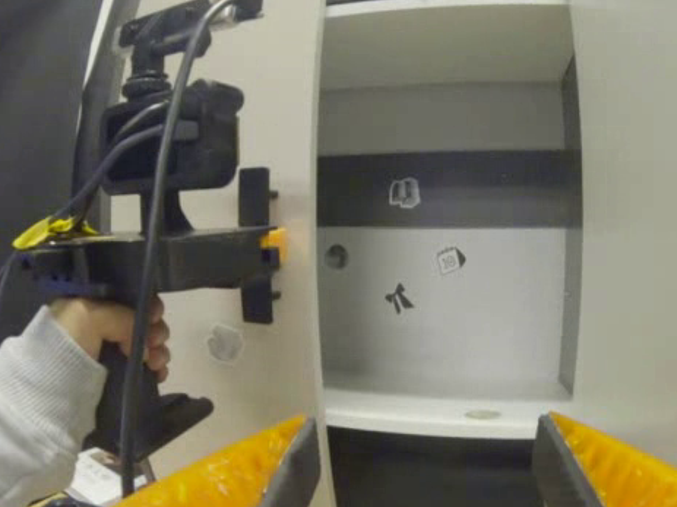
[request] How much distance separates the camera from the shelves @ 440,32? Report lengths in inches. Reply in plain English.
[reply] The distance between the lens and the shelves @ 440,32 is 16.8 inches.
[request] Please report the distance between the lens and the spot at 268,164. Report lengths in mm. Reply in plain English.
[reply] The distance between the lens and the spot at 268,164 is 426 millimeters.
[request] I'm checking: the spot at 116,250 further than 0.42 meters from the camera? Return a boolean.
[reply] false
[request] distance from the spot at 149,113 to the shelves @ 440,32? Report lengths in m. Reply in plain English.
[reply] The vector from the spot at 149,113 to the shelves @ 440,32 has a length of 0.332 meters.
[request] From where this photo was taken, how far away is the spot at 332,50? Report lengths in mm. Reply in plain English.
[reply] In this image, the depth of the spot at 332,50 is roughly 497 millimeters.
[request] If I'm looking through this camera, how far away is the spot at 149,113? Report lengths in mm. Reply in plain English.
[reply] The camera is separated from the spot at 149,113 by 232 millimeters.
